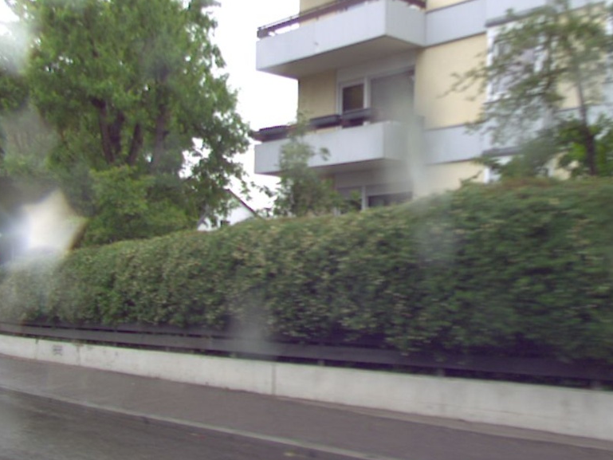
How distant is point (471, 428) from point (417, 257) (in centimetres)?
192

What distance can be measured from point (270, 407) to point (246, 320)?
130 cm

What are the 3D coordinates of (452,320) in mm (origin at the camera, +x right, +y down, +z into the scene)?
(1584, 954, 8504)

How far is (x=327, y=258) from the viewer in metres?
10.0

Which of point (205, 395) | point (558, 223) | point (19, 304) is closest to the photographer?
point (558, 223)

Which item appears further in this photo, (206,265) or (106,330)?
(106,330)

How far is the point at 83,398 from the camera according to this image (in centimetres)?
1277

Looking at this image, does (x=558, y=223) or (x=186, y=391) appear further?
(x=186, y=391)

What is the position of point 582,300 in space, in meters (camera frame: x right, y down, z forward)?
(2.59, 0.64, 7.37)

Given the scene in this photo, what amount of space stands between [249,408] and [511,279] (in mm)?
4676

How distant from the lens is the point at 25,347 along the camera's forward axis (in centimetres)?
1873

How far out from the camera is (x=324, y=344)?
10.4 metres

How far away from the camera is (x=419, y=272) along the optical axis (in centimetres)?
893

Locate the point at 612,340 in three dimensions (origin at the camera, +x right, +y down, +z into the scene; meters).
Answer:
(2.80, 0.99, 7.14)

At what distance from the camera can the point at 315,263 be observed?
10.2 meters

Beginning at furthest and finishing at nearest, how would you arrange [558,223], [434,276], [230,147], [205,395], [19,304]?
[230,147]
[19,304]
[205,395]
[434,276]
[558,223]

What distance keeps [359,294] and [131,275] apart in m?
6.09

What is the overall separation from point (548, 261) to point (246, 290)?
489 cm

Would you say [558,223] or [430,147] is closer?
[558,223]

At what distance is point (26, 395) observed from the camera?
1373cm

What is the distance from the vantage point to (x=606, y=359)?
24.0ft

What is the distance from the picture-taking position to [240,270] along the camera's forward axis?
38.3 feet

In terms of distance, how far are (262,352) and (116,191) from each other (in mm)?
7693
